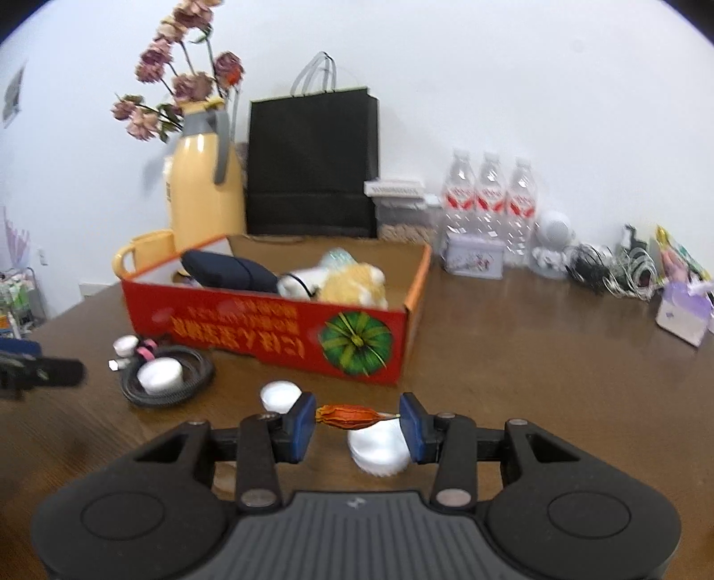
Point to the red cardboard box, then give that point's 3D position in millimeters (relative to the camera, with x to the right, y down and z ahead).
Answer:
(286,328), at (-60, 6, 273)

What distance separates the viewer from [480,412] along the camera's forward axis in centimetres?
24.1

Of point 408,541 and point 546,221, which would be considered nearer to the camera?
point 408,541

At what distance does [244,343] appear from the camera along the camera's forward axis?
295 mm

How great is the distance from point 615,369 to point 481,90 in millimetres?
573

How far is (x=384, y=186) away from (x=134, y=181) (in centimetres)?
80.3

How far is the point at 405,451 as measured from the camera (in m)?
0.19

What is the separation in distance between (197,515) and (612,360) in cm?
41.4

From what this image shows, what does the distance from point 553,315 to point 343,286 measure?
0.31 metres

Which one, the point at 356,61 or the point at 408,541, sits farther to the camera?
the point at 356,61

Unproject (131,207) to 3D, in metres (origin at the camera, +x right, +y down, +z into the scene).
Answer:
(-0.709, -0.360, 0.819)

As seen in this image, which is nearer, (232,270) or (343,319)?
(343,319)

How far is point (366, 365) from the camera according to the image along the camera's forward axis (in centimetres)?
26.8

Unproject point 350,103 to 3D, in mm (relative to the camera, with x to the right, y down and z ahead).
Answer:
(-13, -383, 493)

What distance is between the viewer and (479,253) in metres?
0.54

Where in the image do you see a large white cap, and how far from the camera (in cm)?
(379, 449), 19.0 cm

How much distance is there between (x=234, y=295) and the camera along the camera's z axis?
0.27 m

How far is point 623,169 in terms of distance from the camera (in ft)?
1.62

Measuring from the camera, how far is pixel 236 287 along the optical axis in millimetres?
370

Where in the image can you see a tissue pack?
(683,312)
